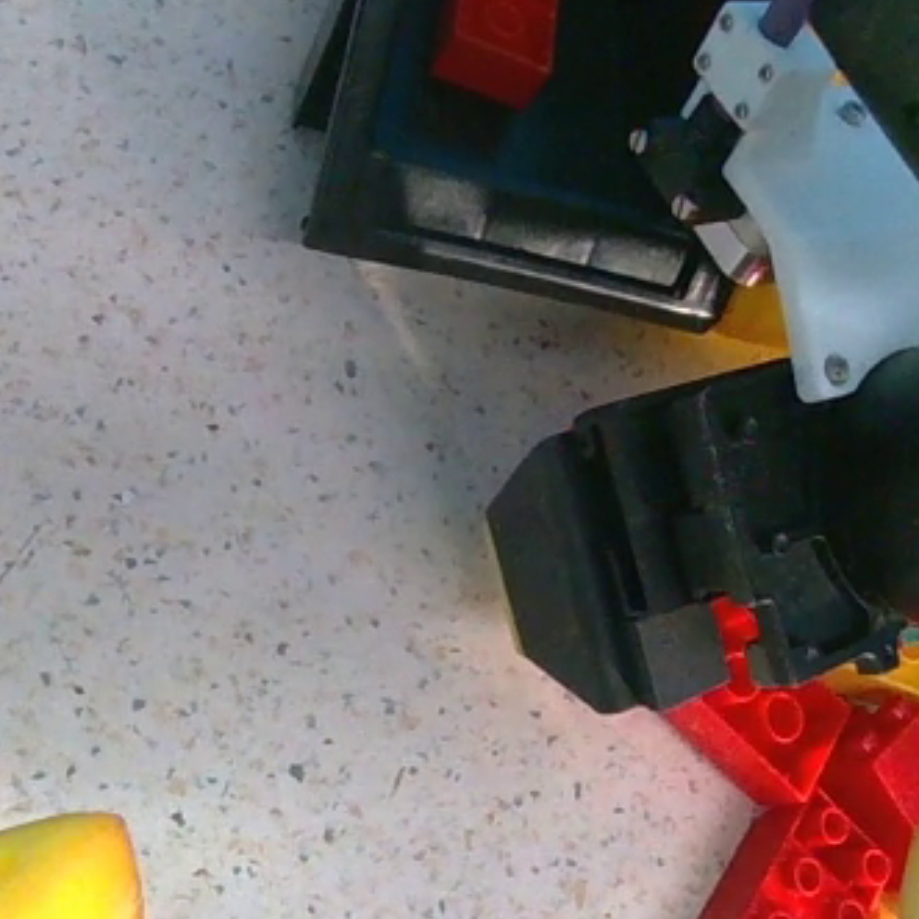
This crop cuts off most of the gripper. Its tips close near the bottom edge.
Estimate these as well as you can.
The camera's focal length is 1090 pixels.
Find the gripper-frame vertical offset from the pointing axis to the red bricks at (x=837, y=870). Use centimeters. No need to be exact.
down: 15

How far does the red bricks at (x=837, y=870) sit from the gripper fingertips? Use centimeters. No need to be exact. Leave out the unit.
22

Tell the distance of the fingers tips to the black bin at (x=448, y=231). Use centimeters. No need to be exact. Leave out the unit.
21

